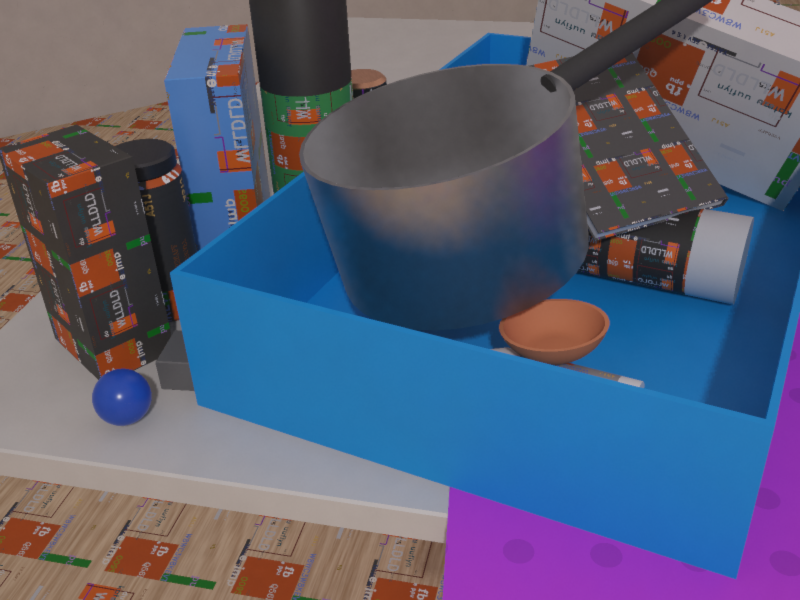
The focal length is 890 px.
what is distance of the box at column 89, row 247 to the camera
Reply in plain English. Looking through the camera, the box at column 89, row 247 is about 65.9 cm away.
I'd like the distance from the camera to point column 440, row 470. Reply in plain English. Measured from the camera, point column 440, row 470 is 60.1 cm away.
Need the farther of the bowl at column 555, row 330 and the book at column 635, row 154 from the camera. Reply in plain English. Comparing the bowl at column 555, row 330 with the book at column 635, row 154, the object at greater depth is the book.
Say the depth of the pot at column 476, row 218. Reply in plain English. The distance from the camera to the pot at column 476, row 218 is 57.2 cm.
